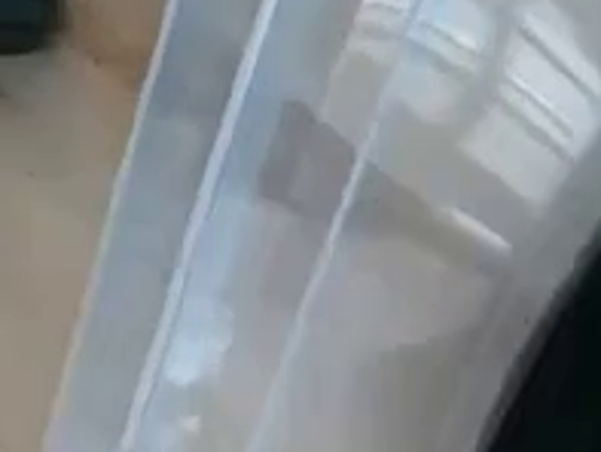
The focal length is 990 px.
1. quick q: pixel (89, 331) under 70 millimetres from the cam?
no
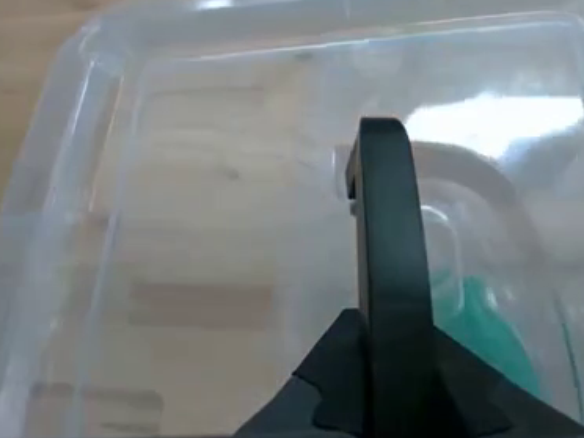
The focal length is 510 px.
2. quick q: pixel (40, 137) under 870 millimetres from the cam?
yes
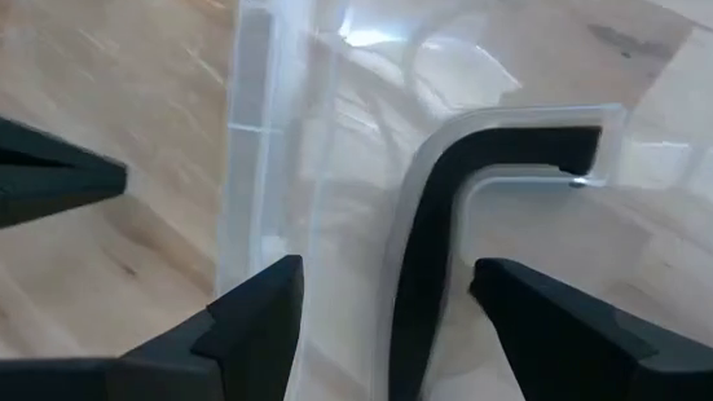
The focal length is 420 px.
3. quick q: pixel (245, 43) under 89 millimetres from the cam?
no
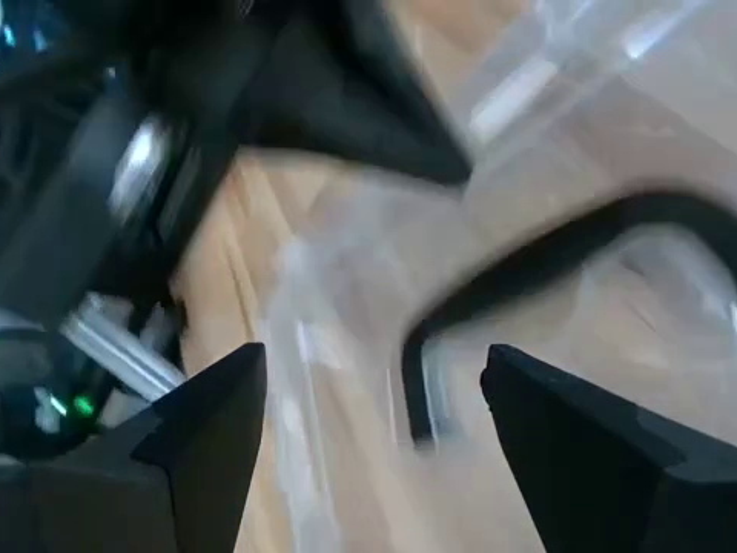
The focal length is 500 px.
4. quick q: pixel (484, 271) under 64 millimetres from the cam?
no
